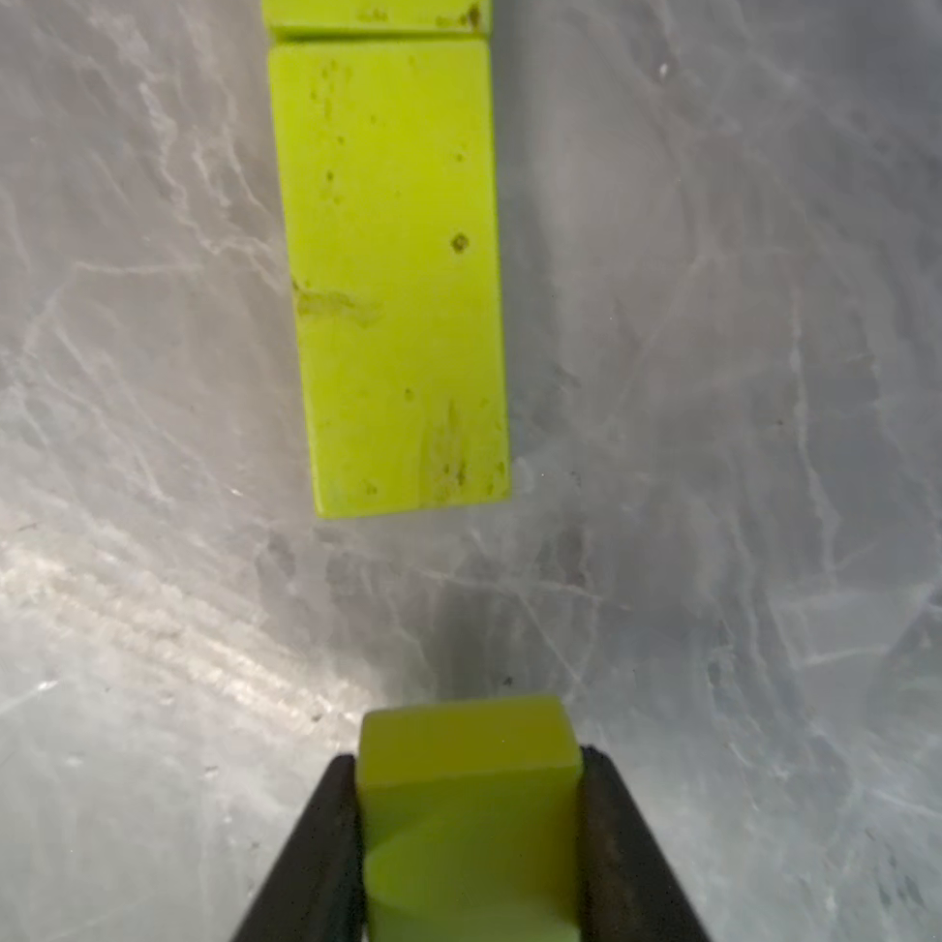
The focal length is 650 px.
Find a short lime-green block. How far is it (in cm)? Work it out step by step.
Position in the image: (466, 777)
Edge pixels: (365, 848), (575, 833)
Size in pixels = sqrt((575 - 365)**2 + (848 - 833)**2) = 211 px
True size ~ 2.7 cm
Depth = focal length * true size / size in pixels = 650 * 2.7 / 211 = 8.3 cm
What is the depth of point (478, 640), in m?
0.118
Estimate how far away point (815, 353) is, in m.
0.116
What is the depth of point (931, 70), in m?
0.110
